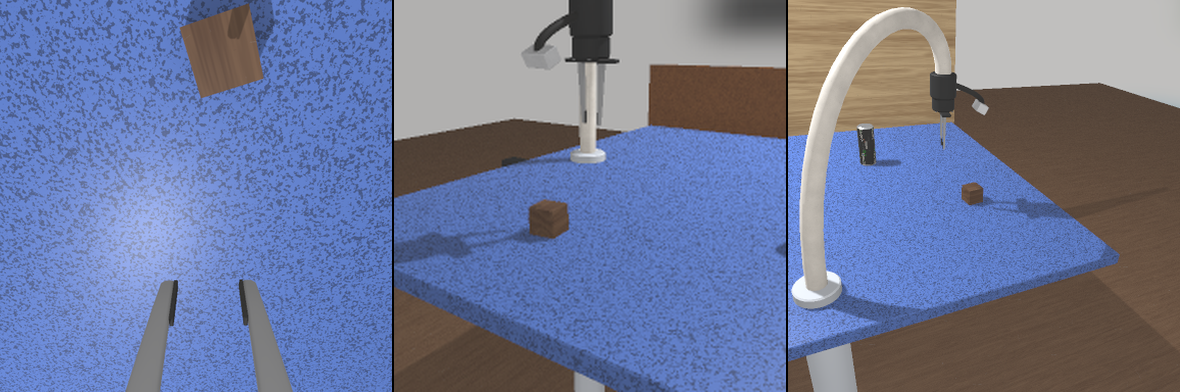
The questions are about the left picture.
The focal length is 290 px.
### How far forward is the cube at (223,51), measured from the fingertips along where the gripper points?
The cube at (223,51): 0.119 meters.

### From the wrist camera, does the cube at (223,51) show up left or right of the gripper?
Right, judging by the image.

